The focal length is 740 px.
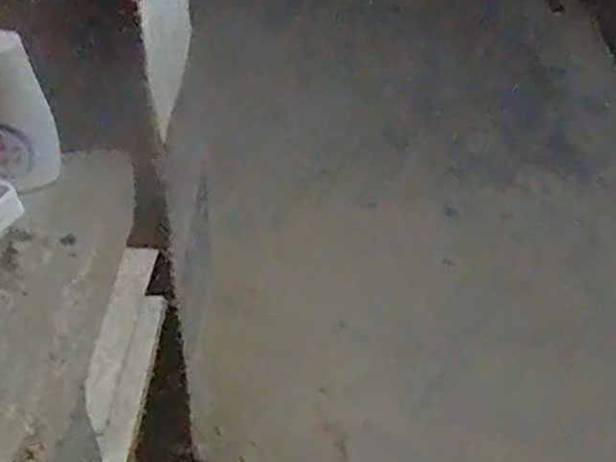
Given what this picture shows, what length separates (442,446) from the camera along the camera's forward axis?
1438 millimetres

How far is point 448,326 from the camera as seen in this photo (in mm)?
1537

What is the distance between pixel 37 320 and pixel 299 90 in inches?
35.24

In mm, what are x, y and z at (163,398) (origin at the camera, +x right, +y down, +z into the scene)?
(-263, 304, 1331)

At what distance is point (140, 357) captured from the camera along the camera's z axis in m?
1.009

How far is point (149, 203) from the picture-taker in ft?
3.152

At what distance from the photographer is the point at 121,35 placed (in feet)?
2.735

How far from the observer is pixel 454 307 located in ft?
5.093

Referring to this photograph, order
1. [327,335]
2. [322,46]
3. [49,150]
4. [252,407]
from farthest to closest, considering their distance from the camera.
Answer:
[327,335] > [252,407] > [322,46] > [49,150]

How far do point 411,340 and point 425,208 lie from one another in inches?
11.27

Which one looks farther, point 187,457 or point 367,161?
point 367,161

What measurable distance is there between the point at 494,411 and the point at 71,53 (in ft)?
3.350

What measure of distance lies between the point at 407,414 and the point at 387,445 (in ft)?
0.295

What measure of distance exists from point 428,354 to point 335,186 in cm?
41.0

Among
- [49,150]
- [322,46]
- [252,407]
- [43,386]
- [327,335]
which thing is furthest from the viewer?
[327,335]

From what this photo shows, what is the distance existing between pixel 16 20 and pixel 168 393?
73.3 cm

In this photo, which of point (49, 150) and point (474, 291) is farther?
point (474, 291)

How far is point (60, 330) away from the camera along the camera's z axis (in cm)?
68.5

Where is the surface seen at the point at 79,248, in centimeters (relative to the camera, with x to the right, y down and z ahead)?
(-24.6, 1.8, 78.5)

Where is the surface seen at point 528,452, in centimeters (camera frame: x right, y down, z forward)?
(40.7, 40.9, 138.0)

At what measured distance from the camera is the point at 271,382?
1508 mm

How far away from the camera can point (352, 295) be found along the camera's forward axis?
1637mm
